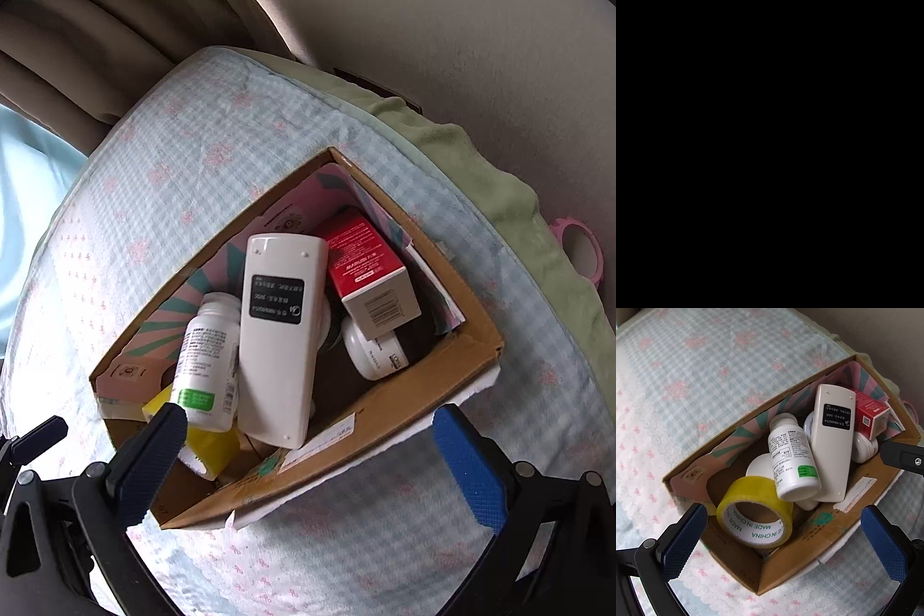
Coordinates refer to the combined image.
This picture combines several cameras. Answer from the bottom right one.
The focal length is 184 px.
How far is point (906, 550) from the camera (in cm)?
6.2
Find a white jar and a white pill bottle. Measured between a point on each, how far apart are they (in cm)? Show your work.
White jar: pixel (863, 448), depth: about 25.5 cm
White pill bottle: pixel (792, 457), depth: about 19.3 cm
Offset across the image: about 11.0 cm
Depth offset = 25.5 - 19.3 = 6.2 cm
Straight-line distance = sqrt(offset across the image^2 + depth offset^2) = sqrt(11.0^2 + 6.2^2) = 12.6 cm
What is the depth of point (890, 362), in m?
0.44
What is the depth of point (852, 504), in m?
0.21
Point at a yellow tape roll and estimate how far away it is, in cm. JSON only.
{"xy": [755, 509], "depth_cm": 26.5}
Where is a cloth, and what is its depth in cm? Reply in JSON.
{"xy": [651, 405], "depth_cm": 26.6}
